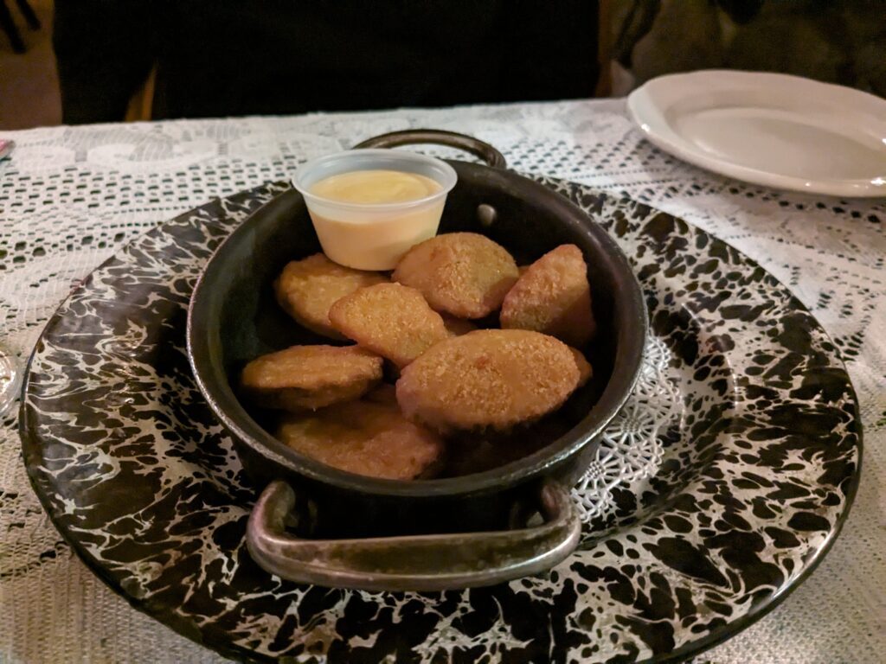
The clear plastic container rim seen at [372, 163] has a depth from the camera of forty-two centimetres.
Straight-line distance, the clear plastic container rim seen at [372, 163] to the pan handle seen at [411, 549]: twenty-three centimetres.
Side to side, the width of the plastic dipping cup seen at [374, 220] is about six centimetres.
To fit around the small metal pot seen at [414, 509], the fingers should spread fourteen centimetres.
The nearer to the camera, of the small metal pot seen at [414, 509] and the plastic dipping cup seen at [374, 220], is the small metal pot.
The true length of the clear plastic container rim seen at [372, 163], not its pixel size, is seven centimetres.
